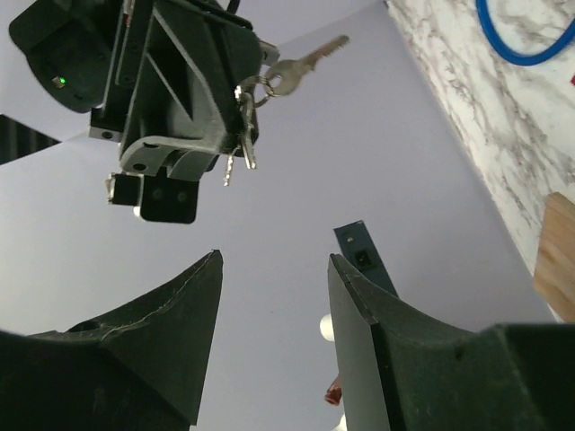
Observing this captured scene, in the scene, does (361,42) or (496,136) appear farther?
(361,42)

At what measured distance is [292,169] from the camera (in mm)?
810

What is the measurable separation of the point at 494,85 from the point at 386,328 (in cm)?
59.8

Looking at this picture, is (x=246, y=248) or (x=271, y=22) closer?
(x=246, y=248)

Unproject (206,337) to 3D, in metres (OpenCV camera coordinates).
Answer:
(-0.029, 0.041, 0.121)

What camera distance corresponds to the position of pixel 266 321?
28.95 inches

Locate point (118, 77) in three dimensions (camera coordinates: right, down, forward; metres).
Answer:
(-0.088, -0.073, 0.178)

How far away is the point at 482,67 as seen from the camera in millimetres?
554

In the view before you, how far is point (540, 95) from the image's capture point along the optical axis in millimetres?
448

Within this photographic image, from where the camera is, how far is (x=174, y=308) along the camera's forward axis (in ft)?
0.29

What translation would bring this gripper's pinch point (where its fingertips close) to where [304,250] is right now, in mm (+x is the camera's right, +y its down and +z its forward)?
(37, 48, 610)

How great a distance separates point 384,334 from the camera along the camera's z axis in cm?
6.9

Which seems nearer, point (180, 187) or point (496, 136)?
point (180, 187)

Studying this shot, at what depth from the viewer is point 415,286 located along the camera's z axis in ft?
2.29

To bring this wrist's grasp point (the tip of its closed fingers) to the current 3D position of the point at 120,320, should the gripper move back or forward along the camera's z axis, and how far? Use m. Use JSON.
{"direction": "back", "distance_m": 0.068}

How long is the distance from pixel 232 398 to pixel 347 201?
0.47m

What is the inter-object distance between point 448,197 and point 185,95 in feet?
2.25

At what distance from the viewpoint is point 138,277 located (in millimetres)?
813

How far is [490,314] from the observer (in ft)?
2.15

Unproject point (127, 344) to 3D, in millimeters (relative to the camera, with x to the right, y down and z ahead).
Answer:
(-30, 23, 64)

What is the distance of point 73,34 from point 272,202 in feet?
1.92

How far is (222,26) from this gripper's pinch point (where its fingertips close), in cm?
11.6

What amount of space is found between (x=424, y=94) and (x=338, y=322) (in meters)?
0.81

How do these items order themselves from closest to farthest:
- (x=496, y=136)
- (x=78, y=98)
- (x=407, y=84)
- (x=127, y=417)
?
(x=127, y=417)
(x=78, y=98)
(x=496, y=136)
(x=407, y=84)

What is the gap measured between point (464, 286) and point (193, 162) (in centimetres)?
63.4

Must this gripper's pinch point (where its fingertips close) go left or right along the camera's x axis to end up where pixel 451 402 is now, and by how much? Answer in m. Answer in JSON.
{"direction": "right", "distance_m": 0.027}

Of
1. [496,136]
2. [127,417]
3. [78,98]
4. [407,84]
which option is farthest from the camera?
[407,84]
